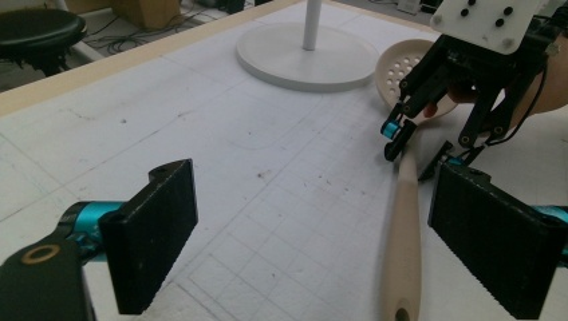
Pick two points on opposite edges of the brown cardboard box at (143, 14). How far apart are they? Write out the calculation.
Actual size ≈ 47.4 cm
Endpoints: (115, 14), (178, 14)
Size in pixels = 178 - 115 = 63 px
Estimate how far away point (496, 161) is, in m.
0.29
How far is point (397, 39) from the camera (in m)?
0.52
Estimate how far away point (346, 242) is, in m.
0.21
